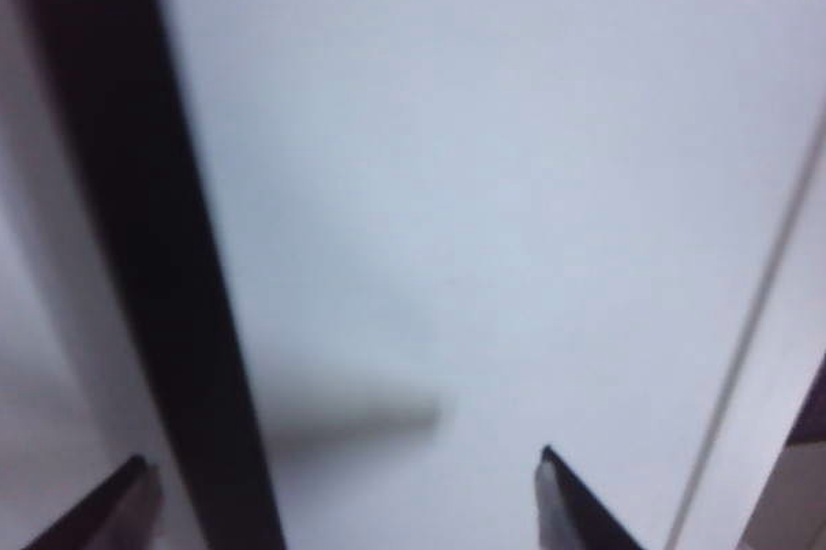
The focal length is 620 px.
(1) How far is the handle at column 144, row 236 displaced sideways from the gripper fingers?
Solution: 1.1 in to the left
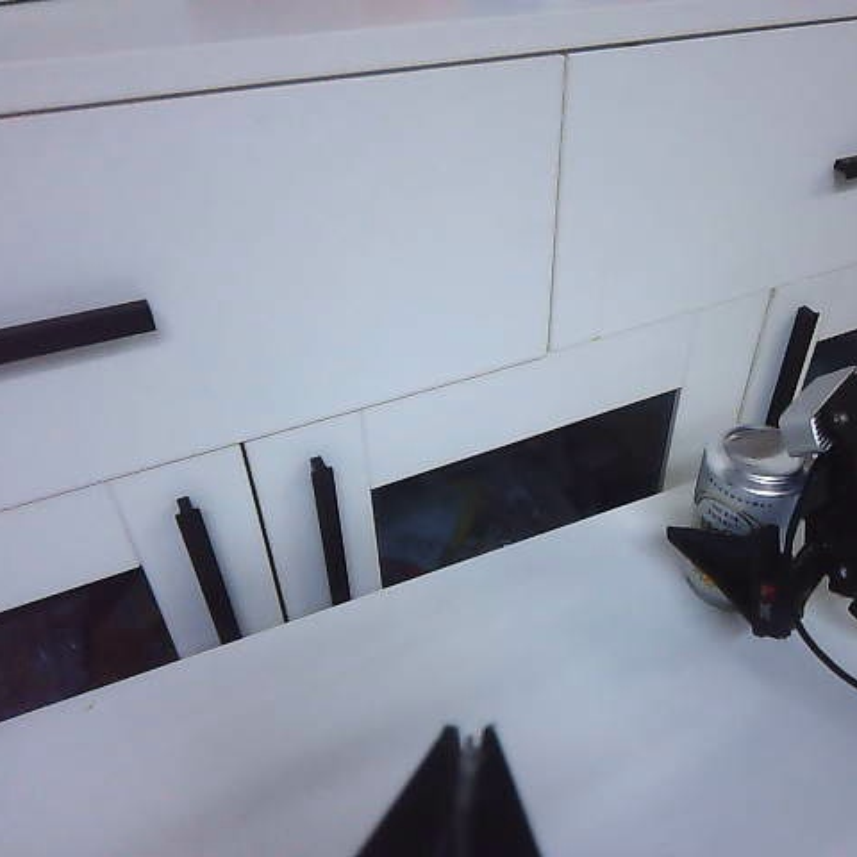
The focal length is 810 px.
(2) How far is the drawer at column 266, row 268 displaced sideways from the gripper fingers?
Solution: 5.3 in to the left
